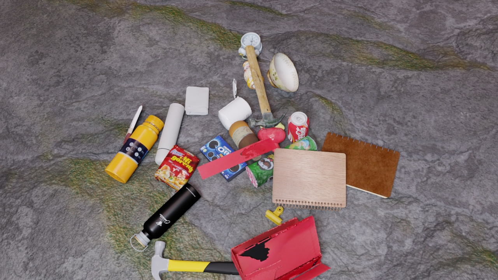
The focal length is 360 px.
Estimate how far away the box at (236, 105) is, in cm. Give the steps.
Edges: (232, 82), (251, 114)
Actual size across the line of sight ≈ 12.6 cm
Apparent size = √((251 - 232)² + (114 - 82)²) = 37 px
Distance from the camera = focal length × actual size / apparent size = 360 × 12.6 / 37 = 122.6 cm
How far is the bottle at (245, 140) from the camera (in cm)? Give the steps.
Edges: (233, 123), (259, 159)
Actual size across the line of sight ≈ 13.9 cm
Apparent size = √((259 - 233)² + (159 - 123)²) = 44 px
Distance from the camera = focal length × actual size / apparent size = 360 × 13.9 / 44 = 113.7 cm
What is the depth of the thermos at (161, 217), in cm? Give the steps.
Edges: (133, 248), (194, 188)
Actual size across the line of sight ≈ 24.7 cm
Apparent size = √((194 - 133)² + (248 - 188)²) = 86 px
Distance from the camera = focal length × actual size / apparent size = 360 × 24.7 / 86 = 103.4 cm
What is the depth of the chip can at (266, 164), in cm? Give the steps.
Edges: (249, 177), (316, 143)
Actual size across the line of sight ≈ 22.9 cm
Apparent size = √((316 - 249)² + (177 - 143)²) = 75 px
Distance from the camera = focal length × actual size / apparent size = 360 × 22.9 / 75 = 109.9 cm
